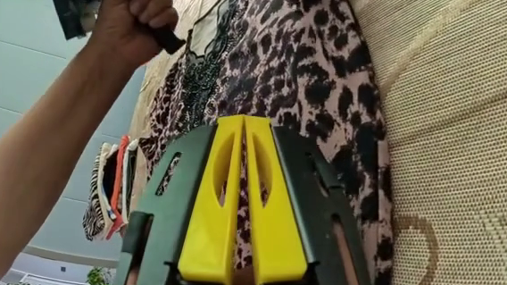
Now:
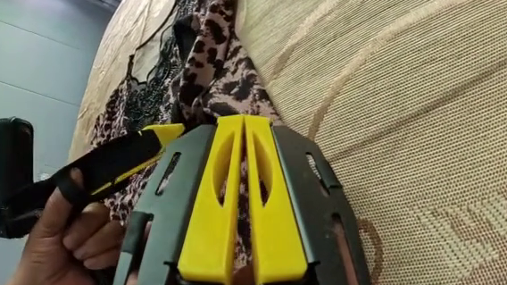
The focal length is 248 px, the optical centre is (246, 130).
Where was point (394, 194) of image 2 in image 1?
[461, 193]
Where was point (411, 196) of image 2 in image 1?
[478, 198]
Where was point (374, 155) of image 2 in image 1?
[442, 145]
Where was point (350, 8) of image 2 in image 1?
out of view
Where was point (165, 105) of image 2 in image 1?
[222, 79]
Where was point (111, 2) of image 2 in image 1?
out of view
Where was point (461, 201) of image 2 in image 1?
out of view
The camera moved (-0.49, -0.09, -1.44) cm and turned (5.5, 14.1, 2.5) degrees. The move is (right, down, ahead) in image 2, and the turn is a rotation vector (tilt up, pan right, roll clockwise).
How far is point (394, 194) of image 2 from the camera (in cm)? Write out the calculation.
Same point in image 1: (461, 193)
Lens distortion: too large to triangulate
Estimated depth ≈ 12.2 cm
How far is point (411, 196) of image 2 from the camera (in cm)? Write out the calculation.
Same point in image 1: (478, 198)
Lens distortion: too large to triangulate
Estimated depth ≈ 11.5 cm
